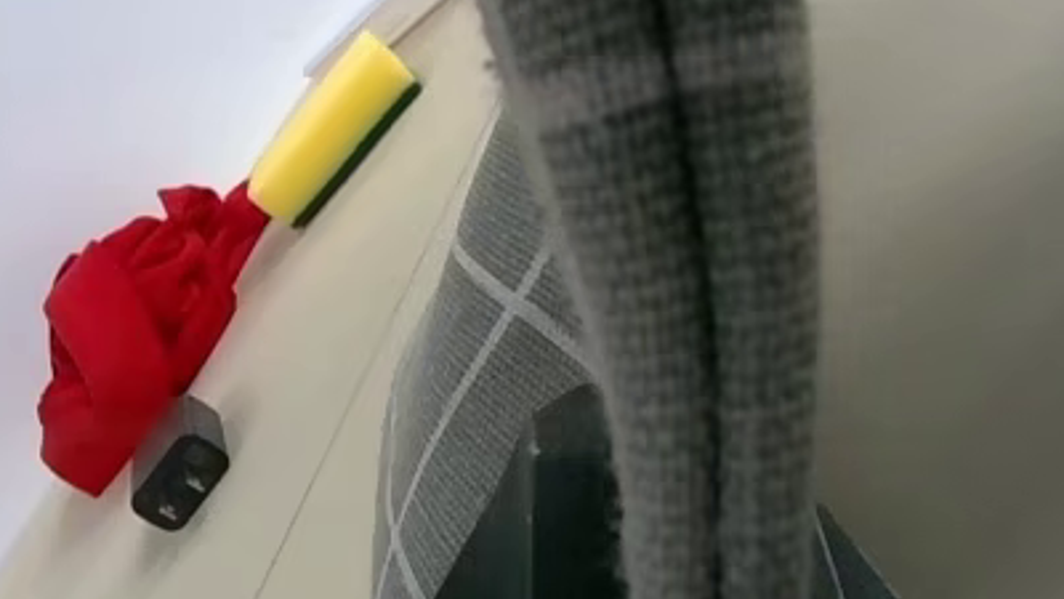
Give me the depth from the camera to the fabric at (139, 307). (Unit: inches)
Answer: approx. 20.5 inches
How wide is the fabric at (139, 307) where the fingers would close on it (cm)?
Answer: approx. 8.2 centimetres
